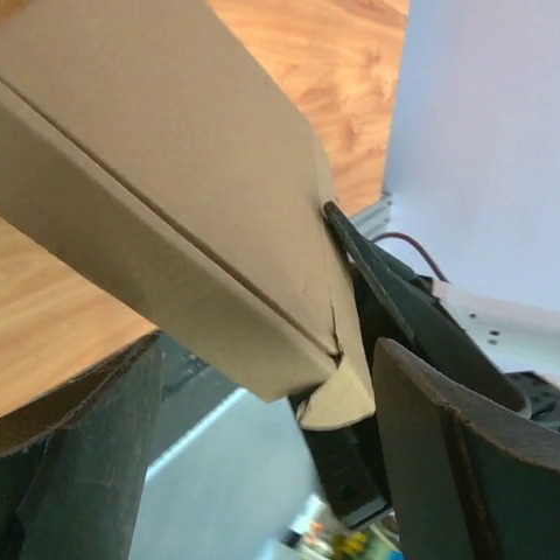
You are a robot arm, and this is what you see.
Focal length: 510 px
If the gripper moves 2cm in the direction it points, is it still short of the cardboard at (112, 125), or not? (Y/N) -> Y
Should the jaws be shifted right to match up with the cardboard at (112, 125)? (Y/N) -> N
